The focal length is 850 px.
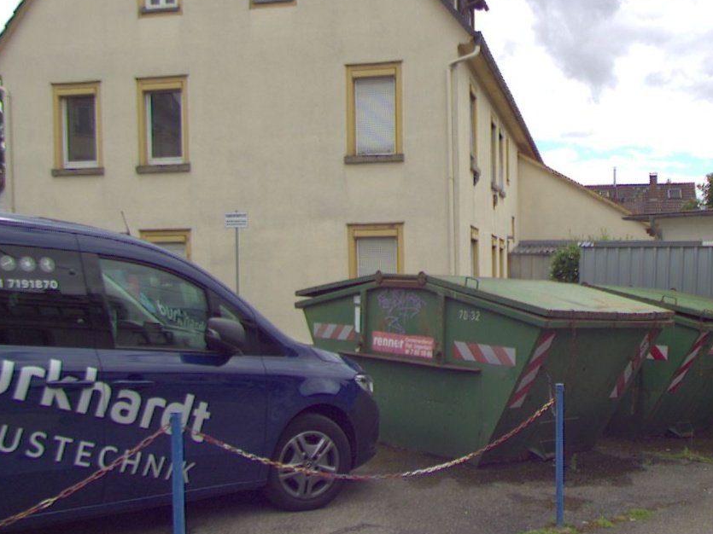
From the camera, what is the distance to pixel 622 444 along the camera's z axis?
792 cm

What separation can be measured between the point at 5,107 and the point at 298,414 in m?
16.0

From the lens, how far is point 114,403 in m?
4.57

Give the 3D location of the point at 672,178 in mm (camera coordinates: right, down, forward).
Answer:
(27594, -7467, 72149)

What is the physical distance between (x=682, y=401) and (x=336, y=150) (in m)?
10.3

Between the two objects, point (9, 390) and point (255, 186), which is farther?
point (255, 186)

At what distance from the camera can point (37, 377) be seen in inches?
171

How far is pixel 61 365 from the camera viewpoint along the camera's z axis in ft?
14.4

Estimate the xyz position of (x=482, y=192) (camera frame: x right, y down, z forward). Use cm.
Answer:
(294, -167, 1961)

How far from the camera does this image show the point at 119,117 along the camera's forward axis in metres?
18.7

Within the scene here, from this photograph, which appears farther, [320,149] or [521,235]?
[521,235]

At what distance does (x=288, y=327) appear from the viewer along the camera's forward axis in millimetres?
5636

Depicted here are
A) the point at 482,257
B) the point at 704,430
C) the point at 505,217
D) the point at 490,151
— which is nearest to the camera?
the point at 704,430

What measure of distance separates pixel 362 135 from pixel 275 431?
12467 mm

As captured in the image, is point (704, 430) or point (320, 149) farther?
point (320, 149)

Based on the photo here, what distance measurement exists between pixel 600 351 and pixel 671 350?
1517 millimetres

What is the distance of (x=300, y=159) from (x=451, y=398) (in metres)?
11.0

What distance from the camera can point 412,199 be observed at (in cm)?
1686

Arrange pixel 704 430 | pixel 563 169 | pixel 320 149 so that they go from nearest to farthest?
pixel 704 430 < pixel 320 149 < pixel 563 169

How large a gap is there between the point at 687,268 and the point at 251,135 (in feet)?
33.1

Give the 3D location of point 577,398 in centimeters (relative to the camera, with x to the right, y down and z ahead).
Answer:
(195, 111, 725)

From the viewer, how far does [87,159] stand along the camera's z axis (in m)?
19.0

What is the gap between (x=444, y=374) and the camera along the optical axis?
729 cm
